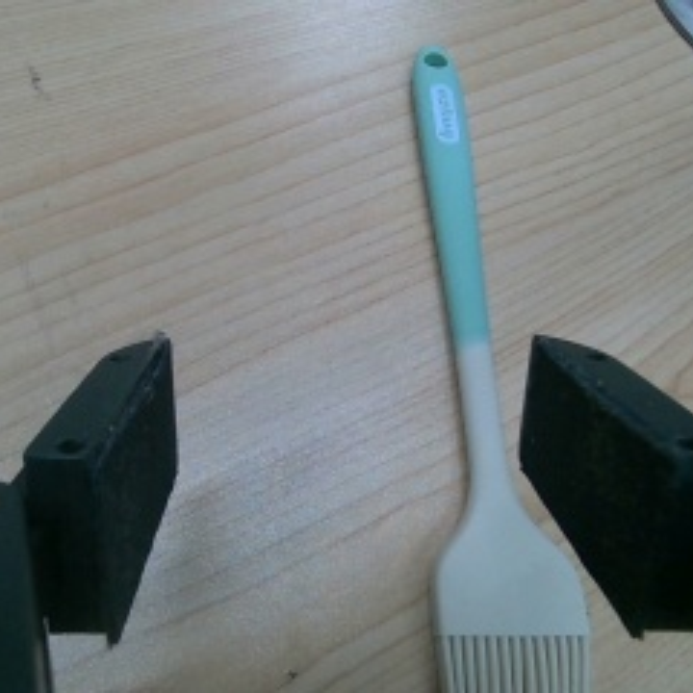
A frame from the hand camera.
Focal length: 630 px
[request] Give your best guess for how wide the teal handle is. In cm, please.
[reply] 1.4 cm
